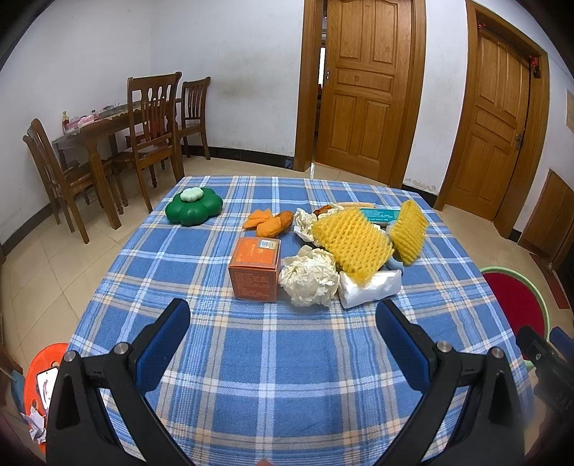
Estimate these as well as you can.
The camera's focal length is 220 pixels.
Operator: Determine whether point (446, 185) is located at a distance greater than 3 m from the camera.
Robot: no
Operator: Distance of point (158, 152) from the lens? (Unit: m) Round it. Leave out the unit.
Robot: 1.2
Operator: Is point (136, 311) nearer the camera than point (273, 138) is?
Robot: yes
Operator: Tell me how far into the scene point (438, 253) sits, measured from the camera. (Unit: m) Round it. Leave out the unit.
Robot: 0.3
